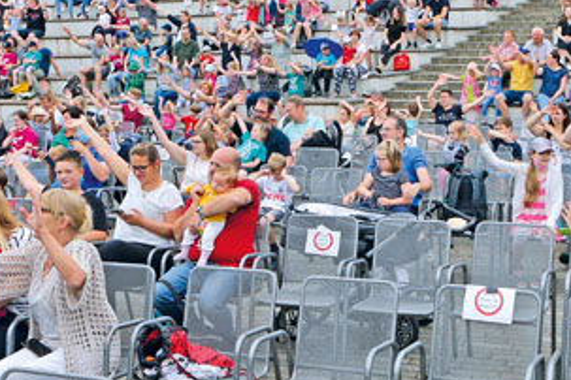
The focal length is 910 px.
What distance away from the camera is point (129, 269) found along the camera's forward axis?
5721 millimetres

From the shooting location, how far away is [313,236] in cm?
655

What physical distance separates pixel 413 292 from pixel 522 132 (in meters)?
5.86

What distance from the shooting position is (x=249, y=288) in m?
5.38

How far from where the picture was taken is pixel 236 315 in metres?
5.40

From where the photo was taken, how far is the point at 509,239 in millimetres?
6187

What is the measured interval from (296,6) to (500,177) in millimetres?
11387

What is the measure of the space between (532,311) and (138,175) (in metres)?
3.37

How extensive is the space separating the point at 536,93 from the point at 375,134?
12.7 feet

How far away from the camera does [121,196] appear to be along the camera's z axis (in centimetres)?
1116

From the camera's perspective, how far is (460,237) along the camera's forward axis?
9997 mm

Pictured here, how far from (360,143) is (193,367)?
596cm

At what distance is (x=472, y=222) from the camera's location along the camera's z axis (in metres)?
7.99

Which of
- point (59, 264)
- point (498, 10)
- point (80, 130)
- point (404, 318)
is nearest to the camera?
point (59, 264)

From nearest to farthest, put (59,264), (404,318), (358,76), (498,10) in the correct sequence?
(59,264), (404,318), (358,76), (498,10)

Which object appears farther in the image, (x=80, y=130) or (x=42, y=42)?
(x=42, y=42)

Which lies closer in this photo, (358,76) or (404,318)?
(404,318)

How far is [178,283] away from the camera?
626cm

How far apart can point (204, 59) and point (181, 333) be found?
39.2 feet

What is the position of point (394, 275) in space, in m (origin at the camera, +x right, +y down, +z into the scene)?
(0.77, 0.60, 6.35)

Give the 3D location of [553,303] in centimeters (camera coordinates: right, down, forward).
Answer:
(191, 82, 638)

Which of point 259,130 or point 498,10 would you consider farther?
point 498,10

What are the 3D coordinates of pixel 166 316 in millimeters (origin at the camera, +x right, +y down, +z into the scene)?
(-717, 776, 5634)
